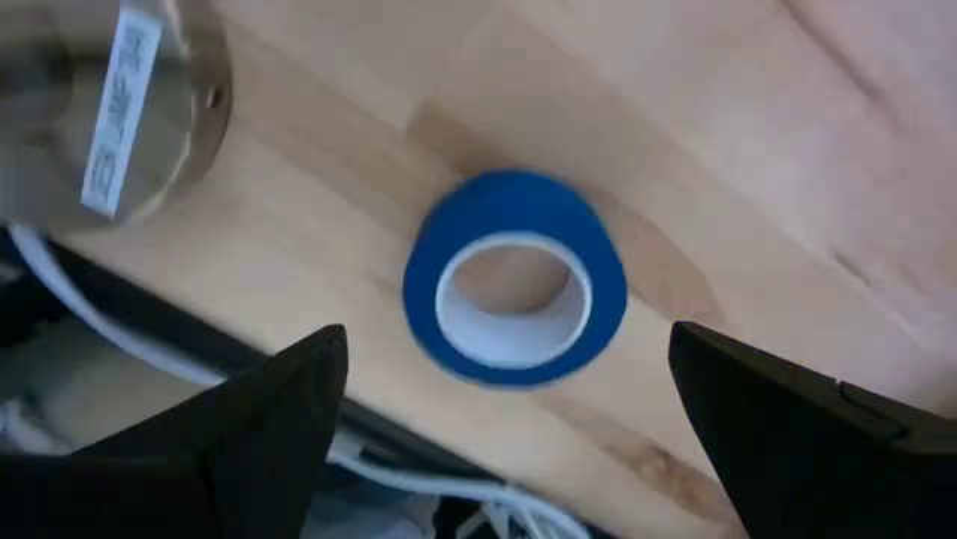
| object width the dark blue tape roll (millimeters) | 62 |
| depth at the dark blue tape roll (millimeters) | 130 |
